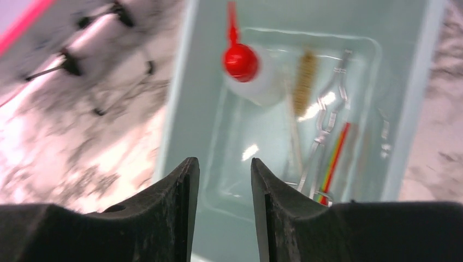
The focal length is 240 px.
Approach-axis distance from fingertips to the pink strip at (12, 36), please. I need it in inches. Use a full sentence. Looking down the gripper's axis, the fingertips are behind the pink strip at (12, 36) by 3 inches.
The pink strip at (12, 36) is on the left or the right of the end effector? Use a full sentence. The pink strip at (12, 36) lies to the gripper's left.
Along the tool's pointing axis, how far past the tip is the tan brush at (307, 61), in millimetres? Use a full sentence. To be level with the tan brush at (307, 61), the gripper must still advance 203 millimetres.
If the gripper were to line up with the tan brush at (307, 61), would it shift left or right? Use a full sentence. The lateral correction needed for the tan brush at (307, 61) is to the right.
